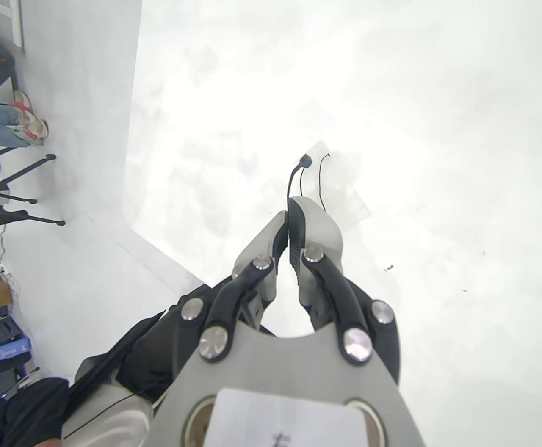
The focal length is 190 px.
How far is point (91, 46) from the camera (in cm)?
127.7
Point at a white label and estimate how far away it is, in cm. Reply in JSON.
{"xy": [243, 418], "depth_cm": 4.5}
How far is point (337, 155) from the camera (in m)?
0.227
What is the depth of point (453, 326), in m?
0.219
